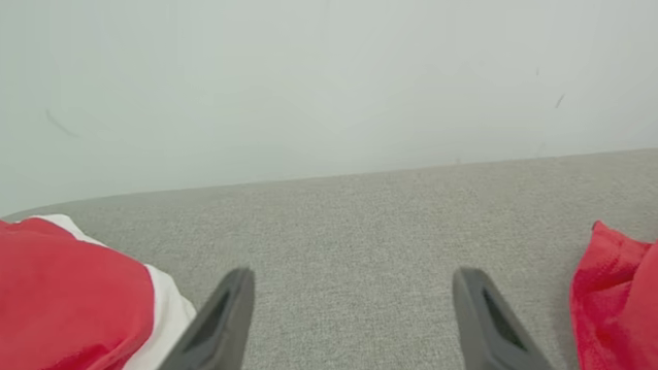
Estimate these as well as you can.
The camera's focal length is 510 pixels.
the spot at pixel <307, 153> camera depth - 59.5 cm
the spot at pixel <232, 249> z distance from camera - 33.2 cm
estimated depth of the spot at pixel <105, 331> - 23.1 cm
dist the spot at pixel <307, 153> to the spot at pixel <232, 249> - 27.8 cm
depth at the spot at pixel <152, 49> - 54.0 cm
